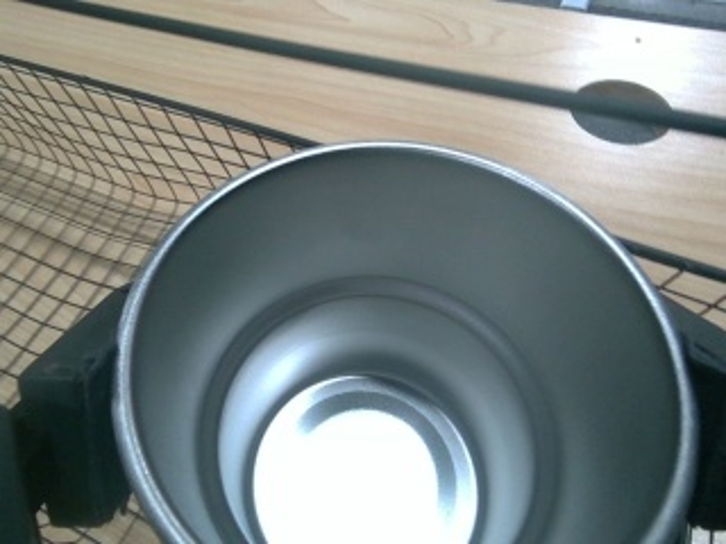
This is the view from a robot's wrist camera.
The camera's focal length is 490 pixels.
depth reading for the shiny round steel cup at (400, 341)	4 inches.
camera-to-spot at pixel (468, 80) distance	4 inches.
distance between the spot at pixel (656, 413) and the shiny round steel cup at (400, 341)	2 inches.
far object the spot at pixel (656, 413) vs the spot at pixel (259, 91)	The spot at pixel (259, 91).
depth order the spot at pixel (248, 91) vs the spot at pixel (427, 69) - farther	The spot at pixel (248, 91).
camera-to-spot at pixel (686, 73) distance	11 inches.
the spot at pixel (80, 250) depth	9 inches.
